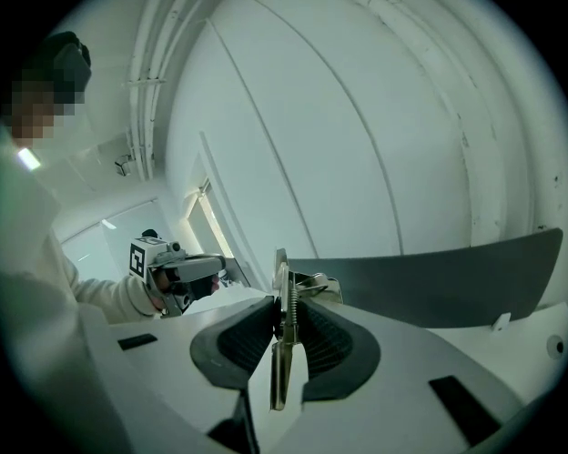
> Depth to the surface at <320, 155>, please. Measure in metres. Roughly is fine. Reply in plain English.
About 0.47 metres from the camera.
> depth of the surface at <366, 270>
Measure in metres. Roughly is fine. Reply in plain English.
About 0.37 metres from the camera.
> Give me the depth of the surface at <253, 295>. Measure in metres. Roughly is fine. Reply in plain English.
Approximately 0.98 metres.
